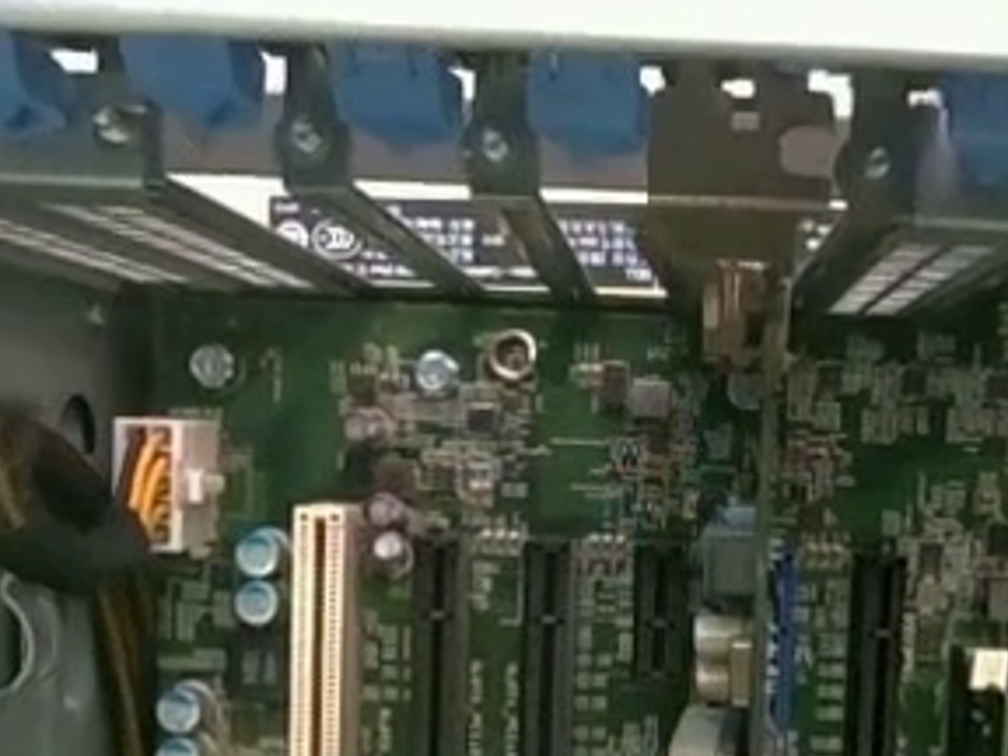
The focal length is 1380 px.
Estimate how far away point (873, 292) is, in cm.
21.4
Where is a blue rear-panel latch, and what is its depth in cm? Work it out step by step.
Pixel: (390, 96)
Edge pixels: (337, 94), (460, 94)
Size in pixels = 460 - 337 = 123 px
Physical size ≈ 1.2 cm
Depth = focal length × physical size / size in pixels = 1380 × 1.2 / 123 = 13.5 cm
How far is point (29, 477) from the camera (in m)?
0.20
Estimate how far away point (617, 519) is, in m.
0.26
